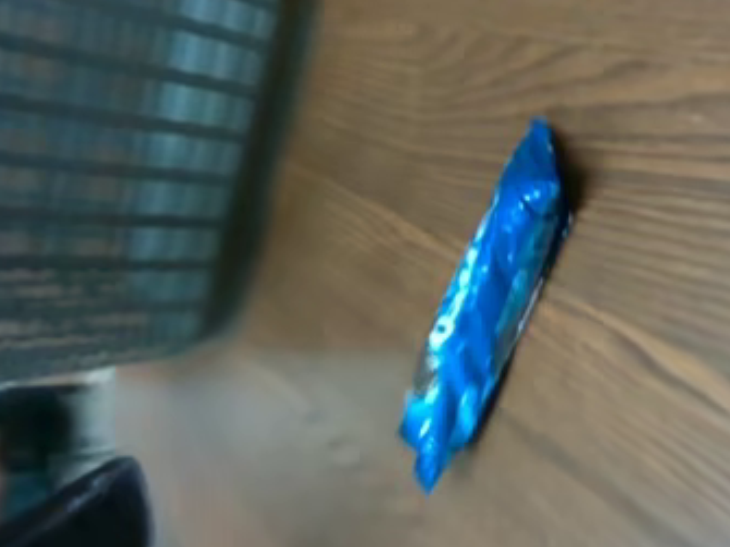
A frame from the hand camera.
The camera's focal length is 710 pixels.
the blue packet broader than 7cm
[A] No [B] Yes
A
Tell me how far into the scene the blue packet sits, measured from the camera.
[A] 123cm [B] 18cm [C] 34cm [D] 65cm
C
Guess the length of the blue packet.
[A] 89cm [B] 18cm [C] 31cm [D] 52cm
B
